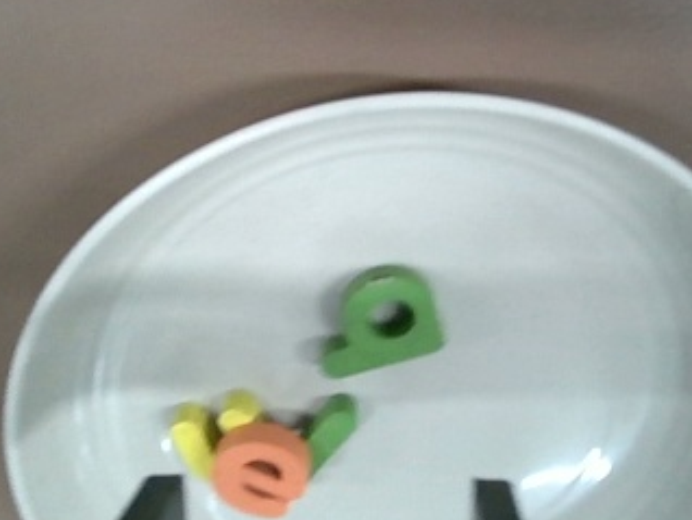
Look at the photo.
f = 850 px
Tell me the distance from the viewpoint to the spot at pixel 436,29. 7.3 in
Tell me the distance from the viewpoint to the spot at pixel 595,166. 7.4 in
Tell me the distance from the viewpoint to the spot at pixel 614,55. 7.5 in
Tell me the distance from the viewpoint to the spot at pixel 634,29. 7.3 in
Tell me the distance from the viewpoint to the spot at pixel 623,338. 8.7 in
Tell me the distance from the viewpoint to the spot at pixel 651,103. 7.7 in
